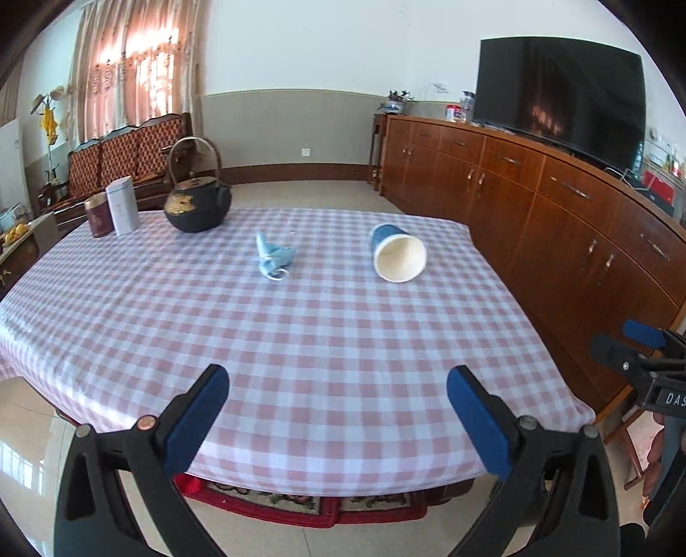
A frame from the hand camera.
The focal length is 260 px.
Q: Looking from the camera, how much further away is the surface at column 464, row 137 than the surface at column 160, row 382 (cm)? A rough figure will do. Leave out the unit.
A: 91
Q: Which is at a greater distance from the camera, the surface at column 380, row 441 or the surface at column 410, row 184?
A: surface at column 410, row 184
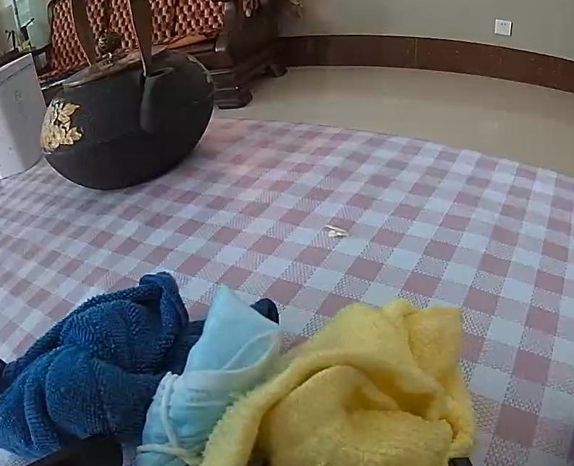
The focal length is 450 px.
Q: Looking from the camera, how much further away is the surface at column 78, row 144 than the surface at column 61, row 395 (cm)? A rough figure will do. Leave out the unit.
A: 17
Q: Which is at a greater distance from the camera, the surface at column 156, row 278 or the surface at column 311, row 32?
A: surface at column 311, row 32
